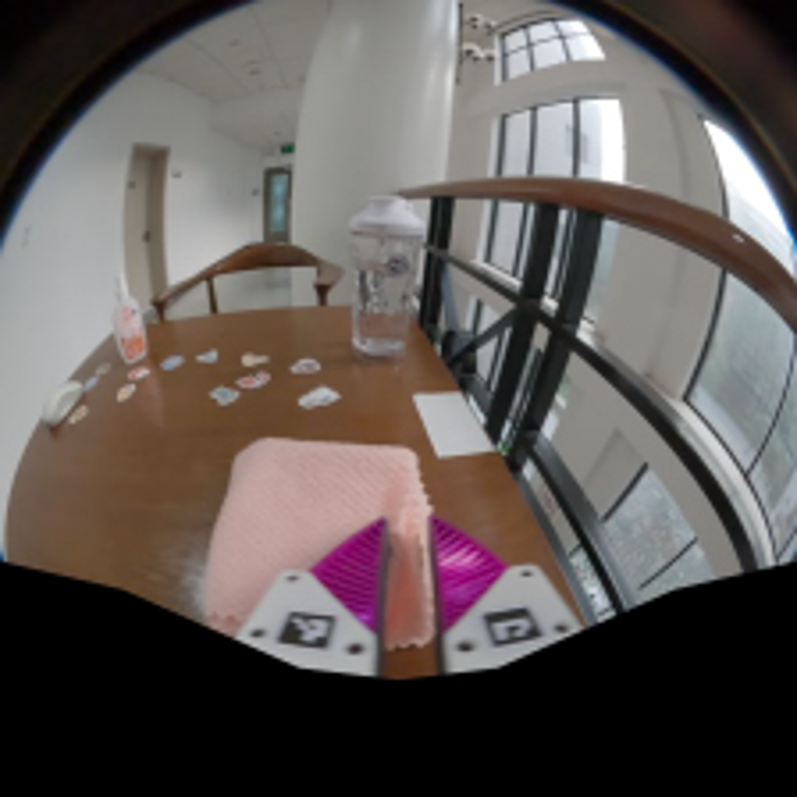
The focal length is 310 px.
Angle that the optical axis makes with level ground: 35 deg
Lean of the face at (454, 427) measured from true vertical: 89 deg
